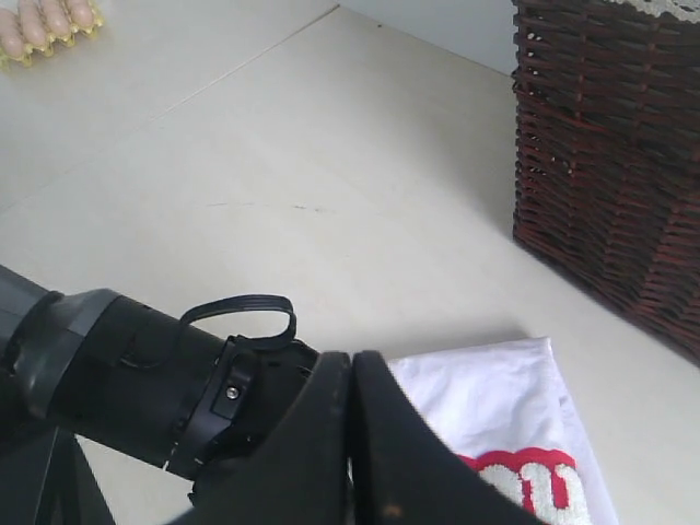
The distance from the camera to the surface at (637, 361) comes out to 48.6 cm.
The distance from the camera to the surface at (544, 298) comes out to 54.1 cm.
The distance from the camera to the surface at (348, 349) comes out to 54.6 cm.
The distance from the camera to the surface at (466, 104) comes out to 74.8 cm.
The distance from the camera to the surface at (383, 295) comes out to 57.8 cm.
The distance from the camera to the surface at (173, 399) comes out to 26.5 cm.
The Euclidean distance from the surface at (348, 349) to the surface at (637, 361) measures 26.5 cm.
